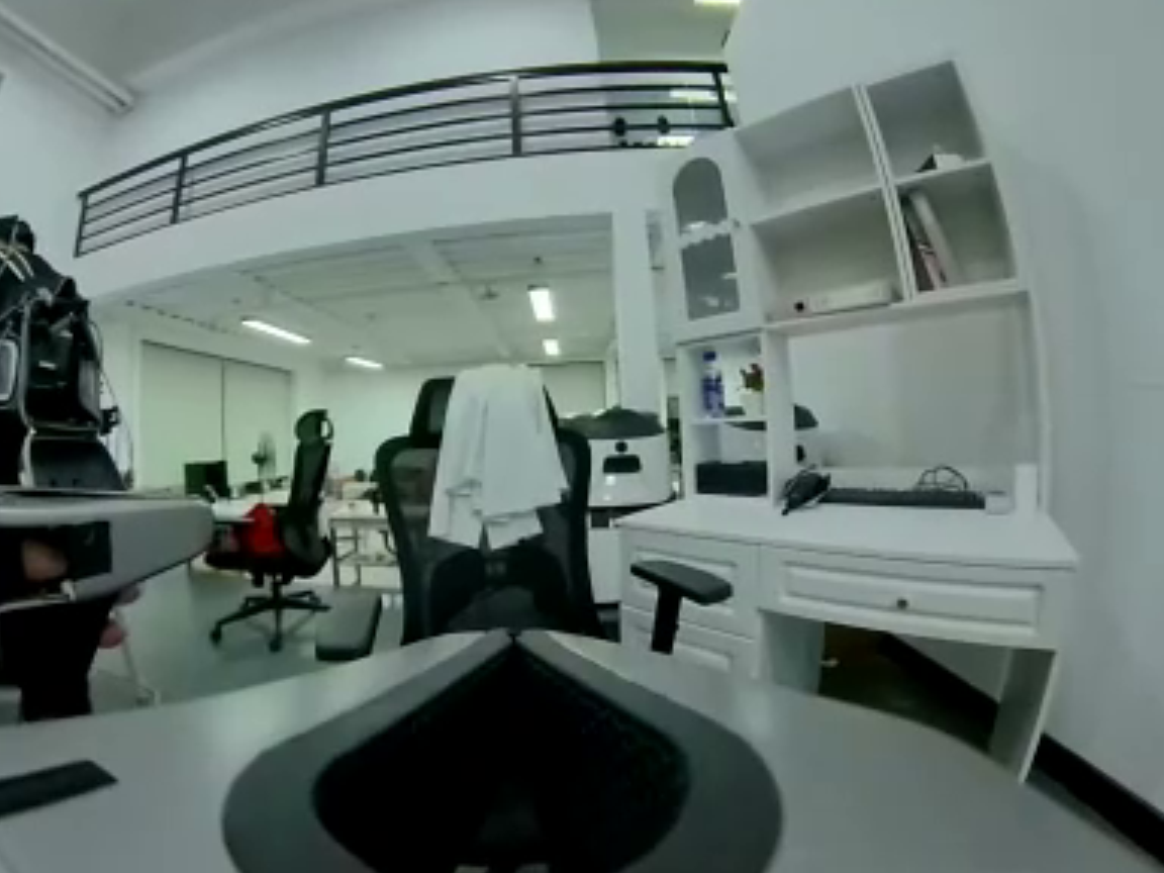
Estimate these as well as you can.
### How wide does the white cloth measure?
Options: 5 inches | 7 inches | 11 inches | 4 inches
11 inches

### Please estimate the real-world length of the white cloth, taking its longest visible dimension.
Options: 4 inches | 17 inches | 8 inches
17 inches

